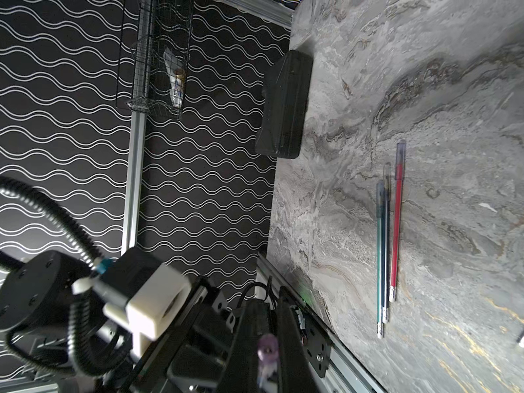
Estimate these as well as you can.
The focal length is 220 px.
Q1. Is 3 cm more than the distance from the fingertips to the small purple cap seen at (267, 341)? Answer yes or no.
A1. yes

